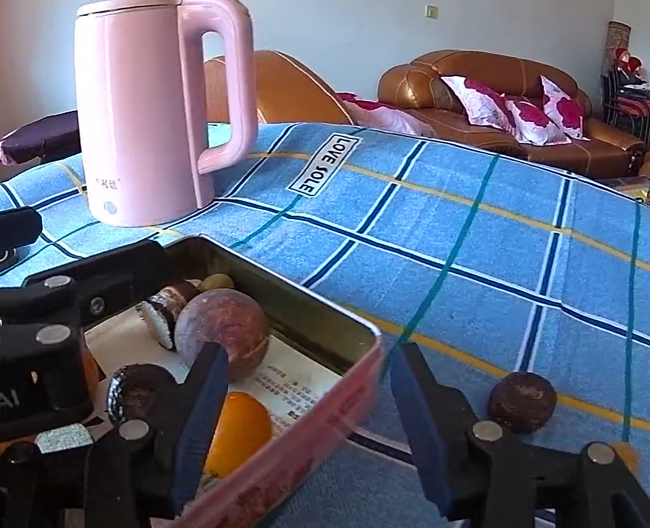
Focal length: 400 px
| range to point <560, 424> | 0.18 m |
| point <18, 253> distance from viewpoint | 0.30 m |
| straight-line distance point <432, 111> to point <267, 84> | 1.33 m |
